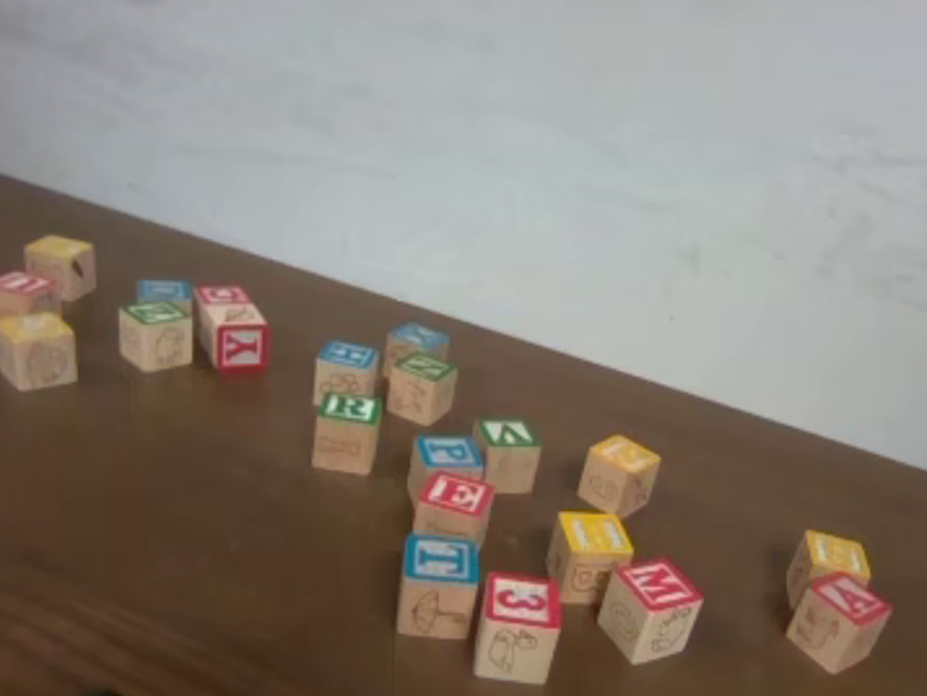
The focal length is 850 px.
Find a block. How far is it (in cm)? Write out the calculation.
Position in the image: (520, 627)
Edge pixels: (512, 679), (525, 578)
Size in pixels = sqrt((525 - 512)^2 + (679 - 578)^2) = 102 px
Real size ≈ 4.0 cm
Depth = focal length * real size / size in pixels = 850 * 4.0 / 102 = 33.3 cm
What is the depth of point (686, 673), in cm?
36.9
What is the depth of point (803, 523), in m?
0.505
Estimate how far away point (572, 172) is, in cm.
59.2
